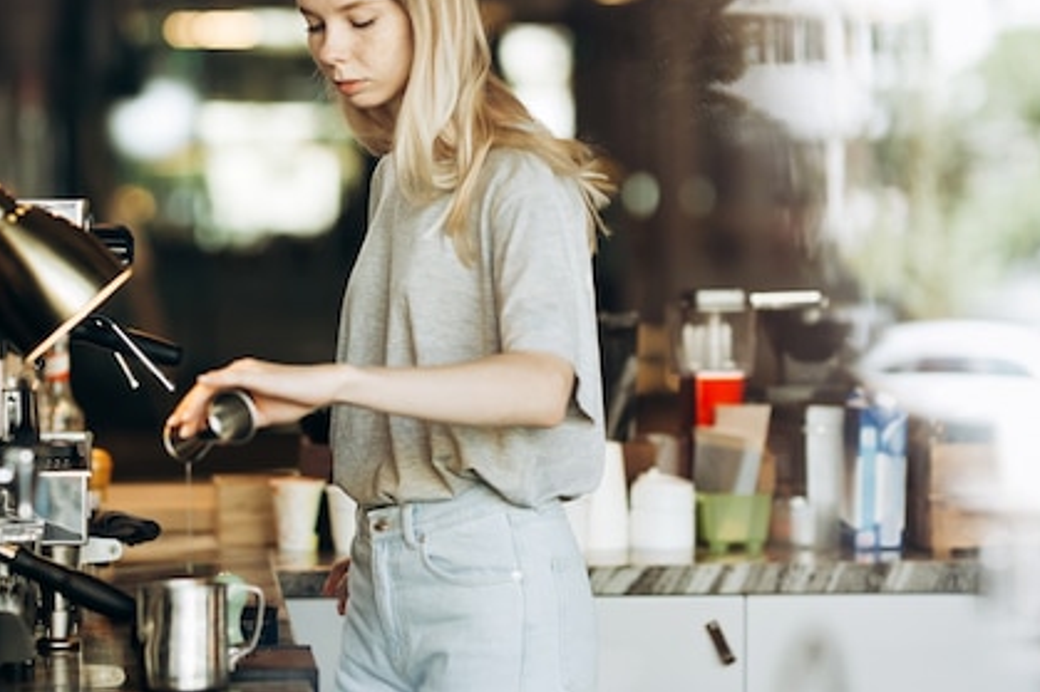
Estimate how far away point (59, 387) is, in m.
3.911
